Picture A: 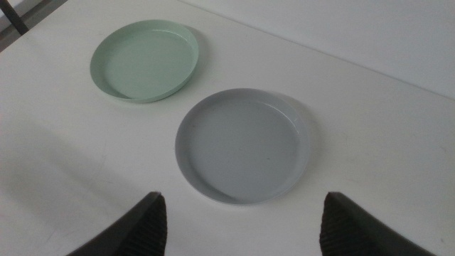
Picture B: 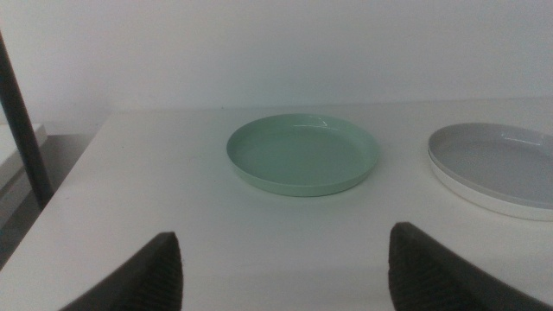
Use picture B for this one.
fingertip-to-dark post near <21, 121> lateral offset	Left: 267 mm
